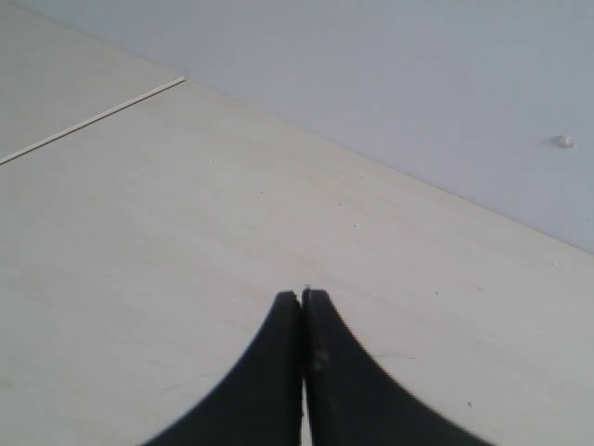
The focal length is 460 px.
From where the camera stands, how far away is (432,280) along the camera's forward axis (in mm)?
472

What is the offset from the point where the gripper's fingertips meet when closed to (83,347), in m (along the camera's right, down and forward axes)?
(-0.139, 0.062, 0.179)

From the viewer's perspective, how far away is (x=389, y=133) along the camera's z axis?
62.3cm

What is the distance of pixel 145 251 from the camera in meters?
0.382

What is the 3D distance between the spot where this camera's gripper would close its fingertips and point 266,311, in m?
0.257

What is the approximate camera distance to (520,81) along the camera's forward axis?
21.09 inches

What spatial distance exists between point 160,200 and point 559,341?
1.360 ft

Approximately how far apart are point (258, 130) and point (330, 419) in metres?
0.582

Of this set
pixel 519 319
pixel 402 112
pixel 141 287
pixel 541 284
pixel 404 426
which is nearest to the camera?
pixel 404 426

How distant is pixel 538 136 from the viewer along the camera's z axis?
56.4 centimetres

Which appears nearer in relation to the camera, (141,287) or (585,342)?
(141,287)

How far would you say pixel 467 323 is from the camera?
433 millimetres

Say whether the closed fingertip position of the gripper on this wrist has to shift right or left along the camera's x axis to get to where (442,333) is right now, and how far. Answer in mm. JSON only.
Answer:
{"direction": "right", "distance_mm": 130}

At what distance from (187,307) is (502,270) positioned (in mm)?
367

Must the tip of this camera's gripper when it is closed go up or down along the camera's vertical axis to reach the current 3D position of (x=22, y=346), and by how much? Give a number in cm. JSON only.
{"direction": "down", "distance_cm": 5.7}

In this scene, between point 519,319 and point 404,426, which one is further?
point 519,319

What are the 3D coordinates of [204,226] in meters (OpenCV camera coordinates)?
(-0.085, 0.022, 0.430)

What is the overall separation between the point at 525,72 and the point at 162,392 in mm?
499

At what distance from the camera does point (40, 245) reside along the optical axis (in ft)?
1.162

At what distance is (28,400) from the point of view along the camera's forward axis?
26.3 cm

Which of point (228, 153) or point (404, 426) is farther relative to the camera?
point (228, 153)

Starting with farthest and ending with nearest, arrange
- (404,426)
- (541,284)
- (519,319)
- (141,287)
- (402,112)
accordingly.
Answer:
1. (402,112)
2. (541,284)
3. (519,319)
4. (141,287)
5. (404,426)

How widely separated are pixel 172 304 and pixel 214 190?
161 mm

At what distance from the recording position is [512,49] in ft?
1.703

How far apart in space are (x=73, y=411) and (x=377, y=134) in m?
0.486

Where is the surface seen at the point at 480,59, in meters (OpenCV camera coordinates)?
(0.215, -0.166, 0.536)

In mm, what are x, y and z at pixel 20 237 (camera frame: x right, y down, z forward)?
(-211, 27, 355)
